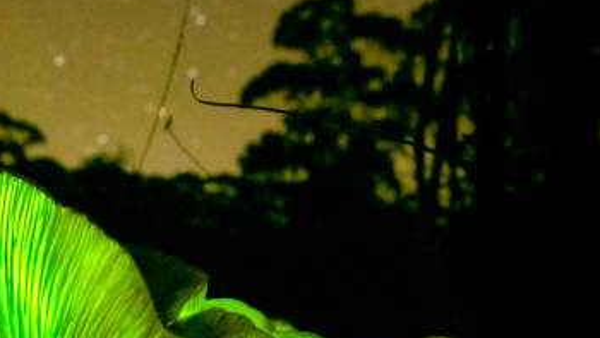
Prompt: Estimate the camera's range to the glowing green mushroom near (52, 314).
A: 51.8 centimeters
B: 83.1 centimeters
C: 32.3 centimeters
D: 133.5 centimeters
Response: C

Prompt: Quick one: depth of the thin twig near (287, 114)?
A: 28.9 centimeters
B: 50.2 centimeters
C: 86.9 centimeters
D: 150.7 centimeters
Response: B

